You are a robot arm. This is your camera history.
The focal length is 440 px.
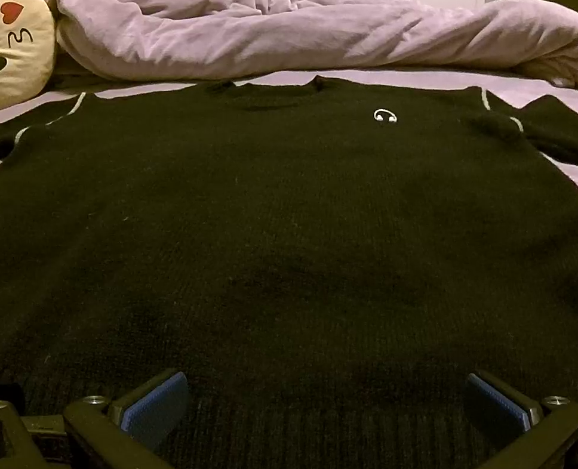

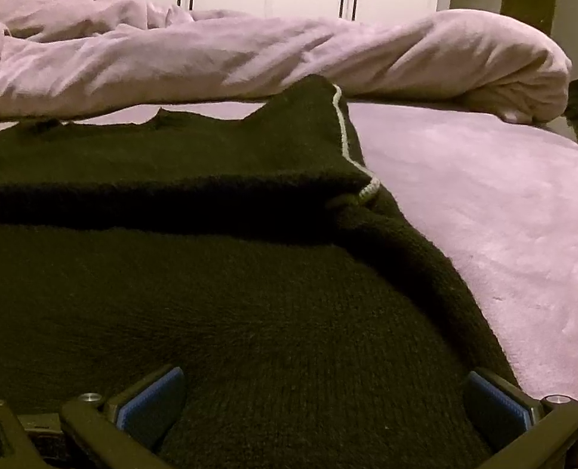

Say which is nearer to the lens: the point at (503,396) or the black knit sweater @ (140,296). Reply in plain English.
That's the point at (503,396).
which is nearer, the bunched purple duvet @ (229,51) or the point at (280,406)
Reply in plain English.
the point at (280,406)
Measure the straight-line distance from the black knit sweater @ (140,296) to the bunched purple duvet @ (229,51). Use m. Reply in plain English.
My estimate is 0.513 meters.
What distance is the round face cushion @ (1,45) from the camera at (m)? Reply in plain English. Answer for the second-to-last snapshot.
About 0.741 meters.
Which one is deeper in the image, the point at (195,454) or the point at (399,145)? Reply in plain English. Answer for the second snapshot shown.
The point at (399,145), I'd say.
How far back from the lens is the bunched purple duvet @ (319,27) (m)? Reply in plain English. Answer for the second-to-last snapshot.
I'd estimate 0.761 meters.
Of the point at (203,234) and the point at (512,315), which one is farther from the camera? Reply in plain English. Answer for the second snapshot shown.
The point at (203,234), it's more distant.
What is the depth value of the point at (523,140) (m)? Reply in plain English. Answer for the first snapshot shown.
Roughly 0.376 meters from the viewpoint.
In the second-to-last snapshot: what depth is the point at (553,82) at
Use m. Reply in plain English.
The depth is 0.776 meters.
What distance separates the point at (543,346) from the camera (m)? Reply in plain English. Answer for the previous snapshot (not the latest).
It's roughly 0.188 meters from the lens.
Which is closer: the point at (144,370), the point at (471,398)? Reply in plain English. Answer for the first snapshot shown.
That would be the point at (471,398).
